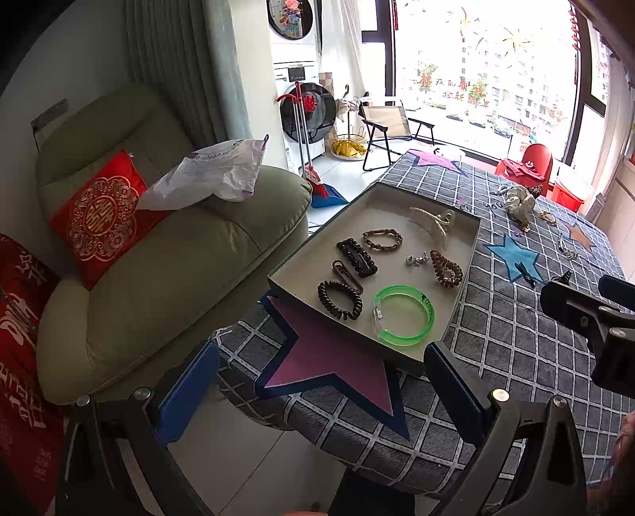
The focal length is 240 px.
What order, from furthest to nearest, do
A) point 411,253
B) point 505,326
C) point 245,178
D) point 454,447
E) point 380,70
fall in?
point 380,70, point 245,178, point 411,253, point 505,326, point 454,447

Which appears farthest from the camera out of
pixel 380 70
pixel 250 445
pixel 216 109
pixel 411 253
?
pixel 380 70

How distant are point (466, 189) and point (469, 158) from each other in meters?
1.775

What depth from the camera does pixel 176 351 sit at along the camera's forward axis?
0.523 m

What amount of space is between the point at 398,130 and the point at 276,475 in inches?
83.23

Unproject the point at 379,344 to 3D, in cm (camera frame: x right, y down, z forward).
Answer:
(5.8, 7.1, 22.6)

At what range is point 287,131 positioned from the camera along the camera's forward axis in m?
1.535

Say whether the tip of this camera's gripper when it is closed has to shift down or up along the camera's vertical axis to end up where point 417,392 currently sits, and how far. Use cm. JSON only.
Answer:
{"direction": "down", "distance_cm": 8.8}

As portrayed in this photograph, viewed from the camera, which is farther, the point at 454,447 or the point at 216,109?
the point at 216,109

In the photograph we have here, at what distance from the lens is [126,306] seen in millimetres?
453

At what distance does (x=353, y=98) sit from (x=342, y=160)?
588 mm

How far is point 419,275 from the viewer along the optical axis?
1.037 feet

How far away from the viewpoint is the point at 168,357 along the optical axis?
512mm

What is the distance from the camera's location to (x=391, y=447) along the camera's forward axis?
176 millimetres

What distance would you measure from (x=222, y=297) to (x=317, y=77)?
190.7 centimetres

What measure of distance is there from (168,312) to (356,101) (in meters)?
1.881

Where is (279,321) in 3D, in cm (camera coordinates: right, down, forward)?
(-4.9, 6.0, 29.0)

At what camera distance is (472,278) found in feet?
1.007

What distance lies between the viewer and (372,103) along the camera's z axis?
1601 mm

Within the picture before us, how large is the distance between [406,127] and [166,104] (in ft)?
5.419

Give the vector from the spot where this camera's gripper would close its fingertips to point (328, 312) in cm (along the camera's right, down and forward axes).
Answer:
(1.0, 1.4, 15.6)

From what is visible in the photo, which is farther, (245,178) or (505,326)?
(245,178)

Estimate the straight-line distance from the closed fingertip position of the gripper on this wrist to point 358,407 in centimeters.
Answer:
13.0

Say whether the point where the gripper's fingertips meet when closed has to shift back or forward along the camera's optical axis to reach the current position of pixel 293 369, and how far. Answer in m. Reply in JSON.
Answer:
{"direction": "forward", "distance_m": 0.114}

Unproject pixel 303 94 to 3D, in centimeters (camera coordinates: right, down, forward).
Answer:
(-12.1, -126.6, 141.4)

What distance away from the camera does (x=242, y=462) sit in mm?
588

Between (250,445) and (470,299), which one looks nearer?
(470,299)
